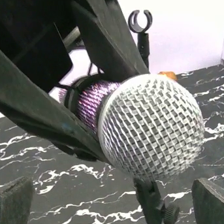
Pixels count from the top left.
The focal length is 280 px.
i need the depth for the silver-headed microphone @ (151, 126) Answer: 12 centimetres, roughly.
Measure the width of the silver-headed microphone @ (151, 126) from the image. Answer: Something like 5 centimetres.
